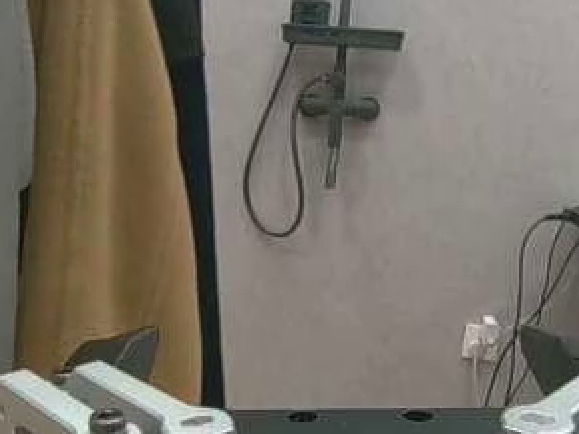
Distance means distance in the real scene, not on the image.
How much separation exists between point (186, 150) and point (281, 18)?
130.8cm

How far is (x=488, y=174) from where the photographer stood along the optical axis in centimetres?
188.7

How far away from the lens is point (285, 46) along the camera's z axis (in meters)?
1.888

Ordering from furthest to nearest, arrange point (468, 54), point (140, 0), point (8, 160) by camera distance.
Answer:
point (468, 54) → point (140, 0) → point (8, 160)

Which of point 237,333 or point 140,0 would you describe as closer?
point 140,0

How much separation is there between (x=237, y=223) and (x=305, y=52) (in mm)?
458

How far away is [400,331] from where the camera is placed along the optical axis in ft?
6.489

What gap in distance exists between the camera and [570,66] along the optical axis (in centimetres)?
182.3

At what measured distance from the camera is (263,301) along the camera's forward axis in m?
2.004

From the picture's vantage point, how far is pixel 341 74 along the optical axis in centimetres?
182.2

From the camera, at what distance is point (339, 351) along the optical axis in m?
2.004

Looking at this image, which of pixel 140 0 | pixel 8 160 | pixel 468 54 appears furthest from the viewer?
pixel 468 54

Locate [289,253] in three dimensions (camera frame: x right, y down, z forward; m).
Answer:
(0.000, 0.089, 1.975)

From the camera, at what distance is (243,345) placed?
202.8 cm

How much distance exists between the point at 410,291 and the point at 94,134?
151.6cm

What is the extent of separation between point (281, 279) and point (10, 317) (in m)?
1.501

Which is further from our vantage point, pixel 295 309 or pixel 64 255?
pixel 295 309

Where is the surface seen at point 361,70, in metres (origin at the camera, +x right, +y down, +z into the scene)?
(0.174, -0.356, 1.878)

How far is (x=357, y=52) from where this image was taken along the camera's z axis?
73.68 inches

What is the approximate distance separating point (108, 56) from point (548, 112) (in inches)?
59.68

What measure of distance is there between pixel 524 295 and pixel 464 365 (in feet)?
0.755

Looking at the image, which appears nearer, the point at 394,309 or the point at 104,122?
the point at 104,122

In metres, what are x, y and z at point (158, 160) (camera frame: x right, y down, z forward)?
(-0.095, -0.042, 0.570)
